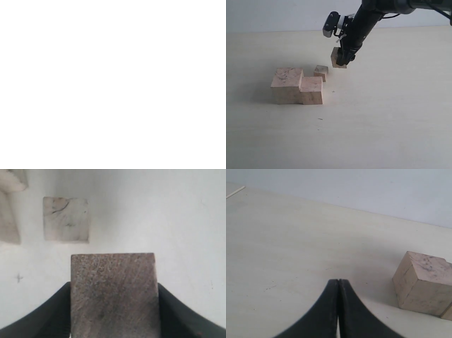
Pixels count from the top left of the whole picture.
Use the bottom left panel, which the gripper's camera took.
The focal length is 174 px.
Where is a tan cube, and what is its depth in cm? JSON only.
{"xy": [113, 292], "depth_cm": 9.1}
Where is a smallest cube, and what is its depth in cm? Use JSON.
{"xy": [66, 218], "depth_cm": 15.3}
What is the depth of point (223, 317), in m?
0.205
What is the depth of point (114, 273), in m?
0.092
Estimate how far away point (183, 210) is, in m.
0.206
